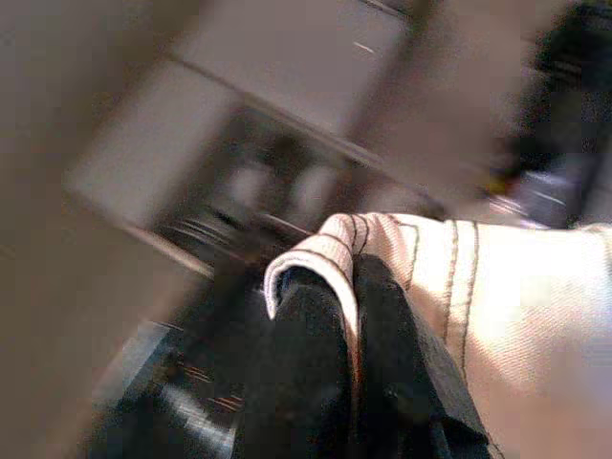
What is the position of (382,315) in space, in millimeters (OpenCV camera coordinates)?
(13, 15, 70)

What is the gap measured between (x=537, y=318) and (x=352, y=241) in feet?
0.18

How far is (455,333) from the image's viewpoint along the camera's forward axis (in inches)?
4.06

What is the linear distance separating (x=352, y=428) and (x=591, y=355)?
7.6cm

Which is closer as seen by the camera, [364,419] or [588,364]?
[364,419]

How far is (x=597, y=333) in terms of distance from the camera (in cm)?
10.1

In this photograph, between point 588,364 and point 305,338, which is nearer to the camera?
point 305,338

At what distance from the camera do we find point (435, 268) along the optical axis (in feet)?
0.35

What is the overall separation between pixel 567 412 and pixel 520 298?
0.03 m

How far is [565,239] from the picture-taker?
109 millimetres

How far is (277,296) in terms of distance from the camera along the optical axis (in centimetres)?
8.4

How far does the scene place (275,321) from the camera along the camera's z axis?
69 mm

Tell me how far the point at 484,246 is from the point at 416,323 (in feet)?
0.17

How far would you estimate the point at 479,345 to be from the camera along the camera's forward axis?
102 millimetres

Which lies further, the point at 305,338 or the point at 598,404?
the point at 598,404

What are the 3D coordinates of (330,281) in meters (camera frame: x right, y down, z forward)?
(0.004, 0.010, 0.077)

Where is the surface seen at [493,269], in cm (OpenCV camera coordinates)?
(5.2, 1.1, 10.9)

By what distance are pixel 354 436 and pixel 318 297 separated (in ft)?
0.08

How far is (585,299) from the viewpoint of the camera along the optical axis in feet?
0.34

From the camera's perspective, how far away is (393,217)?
0.354ft

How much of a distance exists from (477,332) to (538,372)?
1.7cm
